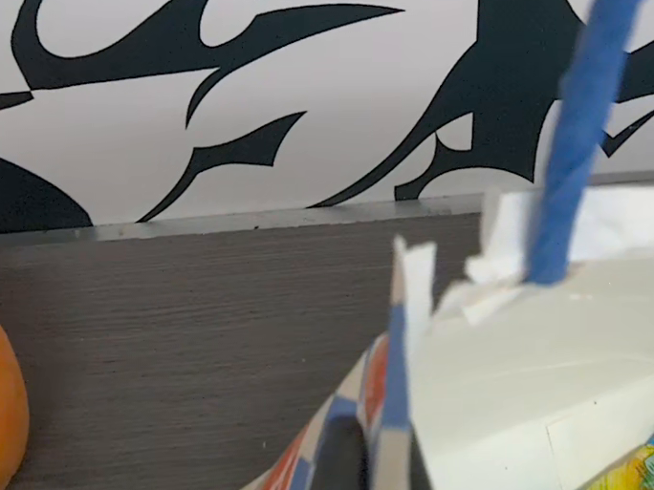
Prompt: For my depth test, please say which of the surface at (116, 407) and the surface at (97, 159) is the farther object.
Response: The surface at (97, 159).

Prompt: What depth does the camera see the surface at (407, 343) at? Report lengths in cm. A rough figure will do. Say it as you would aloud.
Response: Ten centimetres.

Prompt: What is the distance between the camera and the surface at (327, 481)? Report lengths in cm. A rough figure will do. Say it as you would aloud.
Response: Nine centimetres.

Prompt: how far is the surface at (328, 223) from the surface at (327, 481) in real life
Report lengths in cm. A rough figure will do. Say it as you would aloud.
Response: Forty-four centimetres.

